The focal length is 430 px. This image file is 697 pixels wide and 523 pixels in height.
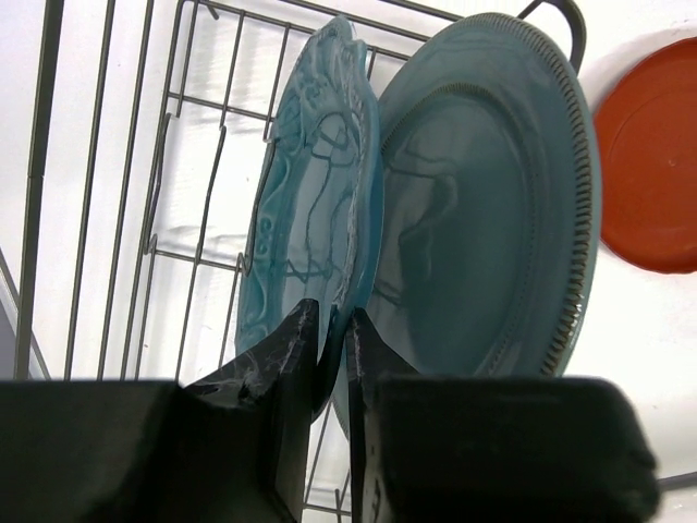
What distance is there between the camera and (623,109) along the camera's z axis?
1.040 feet

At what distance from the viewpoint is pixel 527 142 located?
145mm

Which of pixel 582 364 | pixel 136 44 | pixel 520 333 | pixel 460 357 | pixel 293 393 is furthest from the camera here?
pixel 582 364

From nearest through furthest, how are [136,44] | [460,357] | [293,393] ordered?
[293,393]
[460,357]
[136,44]

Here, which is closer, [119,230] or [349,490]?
[119,230]

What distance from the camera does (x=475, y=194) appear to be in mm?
167

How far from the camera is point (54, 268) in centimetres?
32.9

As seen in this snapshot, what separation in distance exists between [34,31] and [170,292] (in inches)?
7.99

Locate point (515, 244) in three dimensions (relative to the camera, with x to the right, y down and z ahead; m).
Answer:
(0.058, -0.007, 0.147)

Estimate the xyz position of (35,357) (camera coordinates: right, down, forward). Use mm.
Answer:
(-256, 76, 346)

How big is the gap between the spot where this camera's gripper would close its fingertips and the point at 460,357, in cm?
5.3

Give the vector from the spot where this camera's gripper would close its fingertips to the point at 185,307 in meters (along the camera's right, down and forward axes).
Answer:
(-0.124, 0.017, 0.191)

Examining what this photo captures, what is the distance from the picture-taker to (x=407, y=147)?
0.201 meters

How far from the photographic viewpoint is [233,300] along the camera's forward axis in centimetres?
34.0

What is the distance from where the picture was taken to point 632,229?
340 mm

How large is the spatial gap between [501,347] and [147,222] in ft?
0.909

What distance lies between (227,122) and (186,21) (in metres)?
0.072

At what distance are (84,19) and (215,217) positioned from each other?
15.9 cm

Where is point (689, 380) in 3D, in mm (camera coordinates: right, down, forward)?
(303, 102, 375)

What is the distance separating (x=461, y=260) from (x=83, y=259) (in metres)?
0.296

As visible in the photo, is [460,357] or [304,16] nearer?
[460,357]

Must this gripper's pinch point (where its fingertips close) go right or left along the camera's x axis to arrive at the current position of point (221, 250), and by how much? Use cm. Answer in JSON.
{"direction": "left", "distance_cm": 9.2}

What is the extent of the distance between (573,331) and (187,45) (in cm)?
30.5

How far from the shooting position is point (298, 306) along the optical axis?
0.139 meters

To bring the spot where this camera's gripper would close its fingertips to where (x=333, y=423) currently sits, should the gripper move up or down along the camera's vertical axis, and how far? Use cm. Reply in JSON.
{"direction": "down", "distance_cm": 11.8}

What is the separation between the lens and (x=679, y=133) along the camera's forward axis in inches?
12.81
